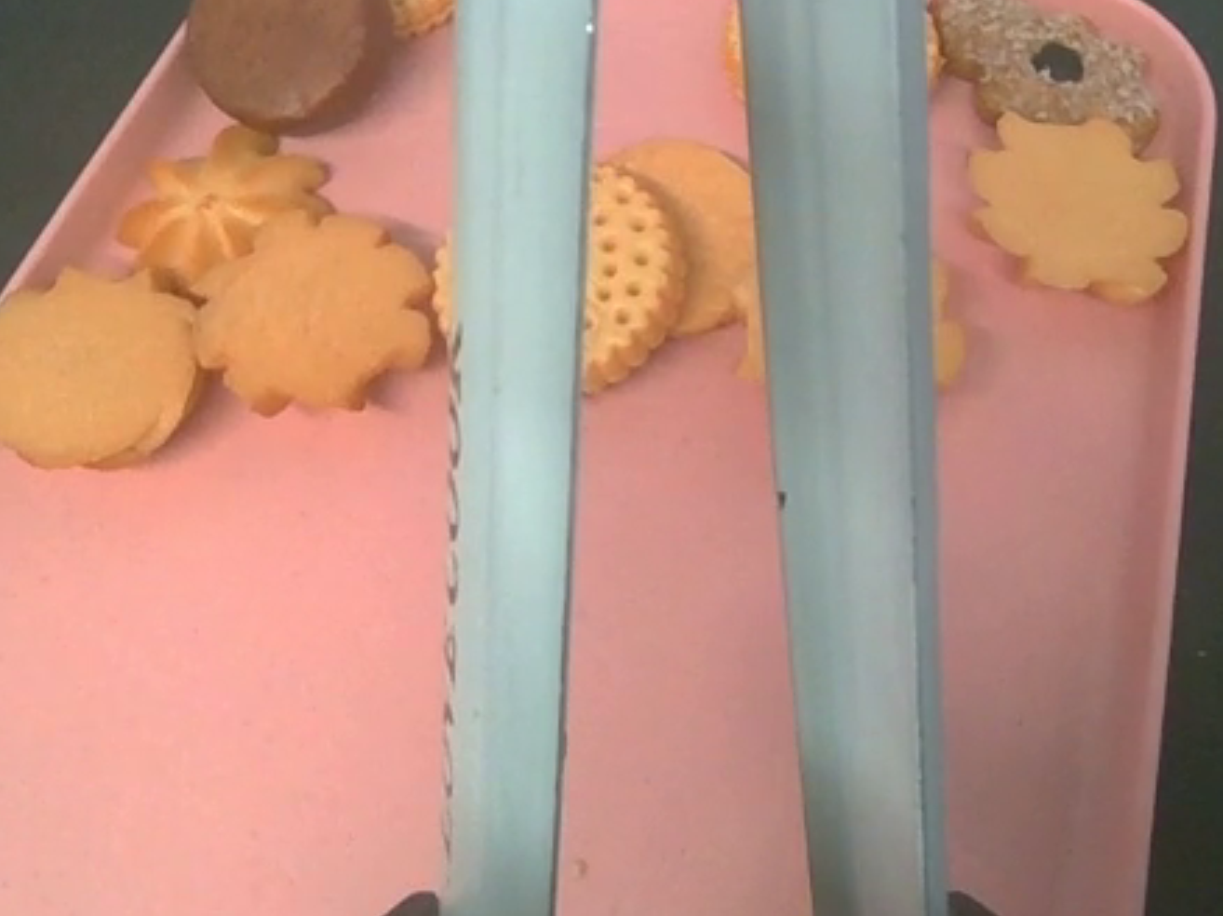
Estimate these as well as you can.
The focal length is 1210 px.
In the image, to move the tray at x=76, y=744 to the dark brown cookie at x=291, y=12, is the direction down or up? Up
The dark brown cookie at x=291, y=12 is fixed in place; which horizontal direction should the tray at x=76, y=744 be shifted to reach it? Right
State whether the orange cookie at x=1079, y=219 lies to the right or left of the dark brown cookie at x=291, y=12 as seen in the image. Right
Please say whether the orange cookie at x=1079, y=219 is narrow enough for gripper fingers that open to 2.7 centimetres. No
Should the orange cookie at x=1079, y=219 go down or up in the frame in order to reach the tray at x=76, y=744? Down
